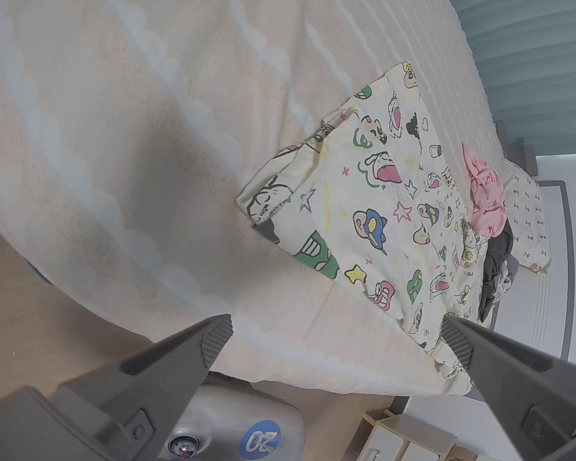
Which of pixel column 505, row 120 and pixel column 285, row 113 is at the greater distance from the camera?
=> Pixel column 505, row 120.
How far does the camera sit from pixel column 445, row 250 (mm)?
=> About 359 mm.
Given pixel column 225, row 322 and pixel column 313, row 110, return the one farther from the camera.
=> Pixel column 313, row 110.
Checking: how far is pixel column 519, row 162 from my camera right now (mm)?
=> About 1009 mm.
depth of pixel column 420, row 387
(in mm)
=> About 362 mm.
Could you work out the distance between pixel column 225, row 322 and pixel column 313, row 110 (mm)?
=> About 172 mm.
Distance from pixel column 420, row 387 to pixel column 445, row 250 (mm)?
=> About 300 mm.
